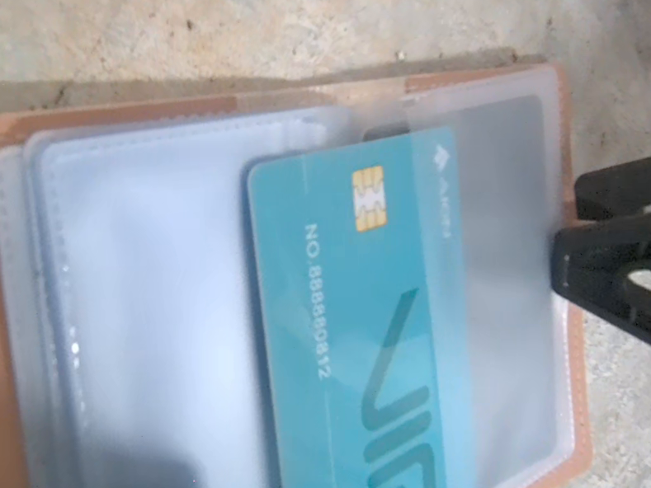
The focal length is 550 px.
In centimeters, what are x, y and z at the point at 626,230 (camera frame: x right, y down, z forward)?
(6.6, -0.3, 14.4)

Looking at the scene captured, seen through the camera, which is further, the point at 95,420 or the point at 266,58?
the point at 266,58

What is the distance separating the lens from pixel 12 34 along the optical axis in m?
0.07

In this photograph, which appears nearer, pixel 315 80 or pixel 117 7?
pixel 117 7

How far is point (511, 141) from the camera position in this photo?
0.14 meters

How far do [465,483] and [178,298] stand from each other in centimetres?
8.6

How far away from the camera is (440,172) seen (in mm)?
124

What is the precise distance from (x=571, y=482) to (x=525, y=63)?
0.11m

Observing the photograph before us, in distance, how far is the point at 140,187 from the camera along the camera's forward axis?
0.268 feet

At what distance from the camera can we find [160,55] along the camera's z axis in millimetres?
89

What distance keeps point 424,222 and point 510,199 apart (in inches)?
1.24

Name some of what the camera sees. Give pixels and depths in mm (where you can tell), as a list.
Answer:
- clear sleeves (145, 307)
- teal card (360, 343): 112 mm

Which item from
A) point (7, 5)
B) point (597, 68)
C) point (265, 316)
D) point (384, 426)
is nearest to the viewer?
point (7, 5)

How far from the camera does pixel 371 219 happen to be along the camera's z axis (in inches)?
4.36

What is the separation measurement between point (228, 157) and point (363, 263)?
3.4 cm

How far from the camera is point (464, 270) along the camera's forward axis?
132 mm

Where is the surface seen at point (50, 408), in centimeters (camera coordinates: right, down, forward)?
(-4.2, 2.3, 7.8)

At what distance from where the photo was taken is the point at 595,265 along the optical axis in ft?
0.49
